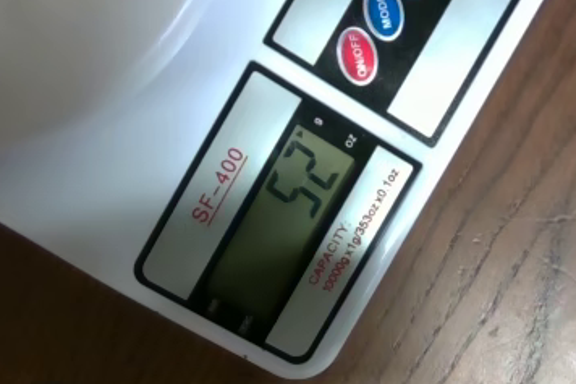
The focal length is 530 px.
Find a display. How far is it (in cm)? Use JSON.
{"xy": [254, 273], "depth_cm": 14.8}
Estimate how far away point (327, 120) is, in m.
0.147
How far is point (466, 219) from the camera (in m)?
0.167
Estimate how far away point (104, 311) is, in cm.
16.8
